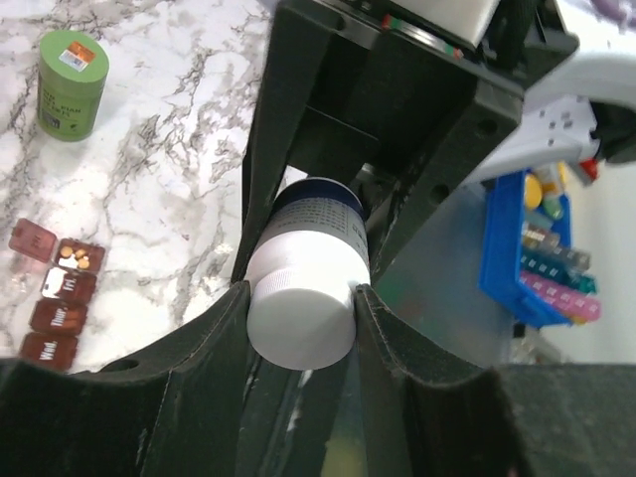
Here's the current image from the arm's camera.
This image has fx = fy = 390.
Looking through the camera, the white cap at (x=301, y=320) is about 5.3 inches away.
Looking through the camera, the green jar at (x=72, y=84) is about 12.6 inches away.
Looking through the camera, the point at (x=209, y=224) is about 18.4 inches away.
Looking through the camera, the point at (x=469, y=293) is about 29.2 inches away.
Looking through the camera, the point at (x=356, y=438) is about 19.9 inches away.
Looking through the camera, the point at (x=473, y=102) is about 5.4 inches away.
